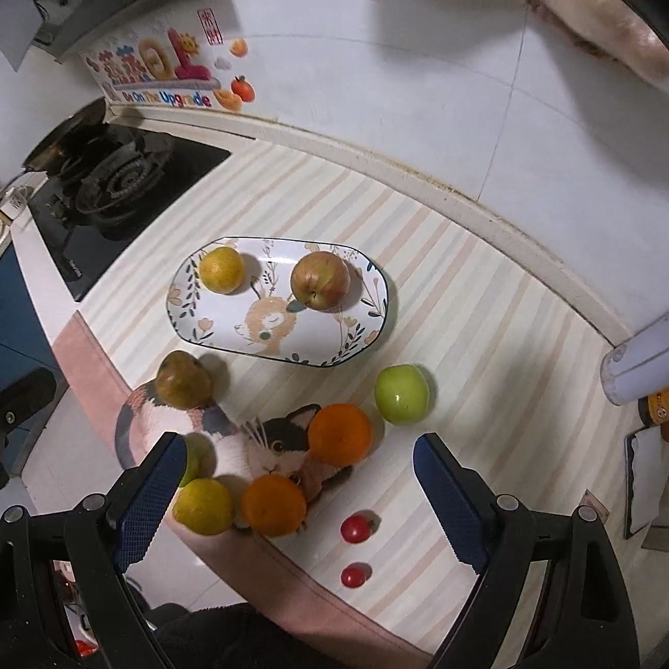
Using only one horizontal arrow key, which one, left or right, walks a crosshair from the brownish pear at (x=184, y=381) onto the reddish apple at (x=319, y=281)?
right
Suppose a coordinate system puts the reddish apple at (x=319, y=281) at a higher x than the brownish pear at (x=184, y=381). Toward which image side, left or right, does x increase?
right
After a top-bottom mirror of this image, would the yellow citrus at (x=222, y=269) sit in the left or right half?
left
